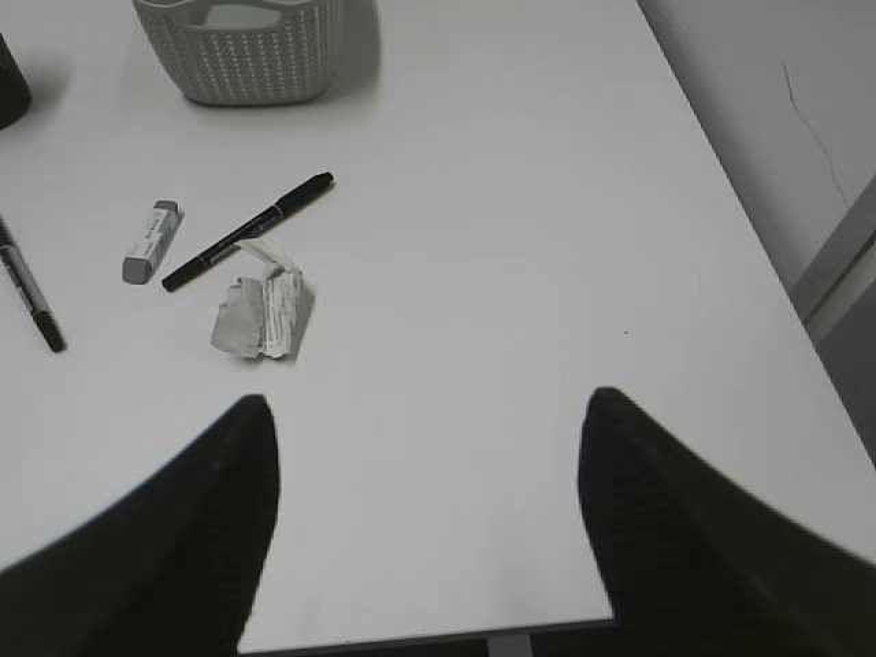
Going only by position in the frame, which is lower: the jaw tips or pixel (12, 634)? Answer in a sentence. Pixel (12, 634) is lower in the frame.
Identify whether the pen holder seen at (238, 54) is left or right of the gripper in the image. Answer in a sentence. In this image, the pen holder seen at (238, 54) sits on the gripper's left.
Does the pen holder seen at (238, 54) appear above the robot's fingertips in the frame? Yes.
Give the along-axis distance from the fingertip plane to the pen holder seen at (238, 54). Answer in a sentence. Looking down the gripper's axis, the fingertips are behind the pen holder seen at (238, 54) by 16.3 inches.
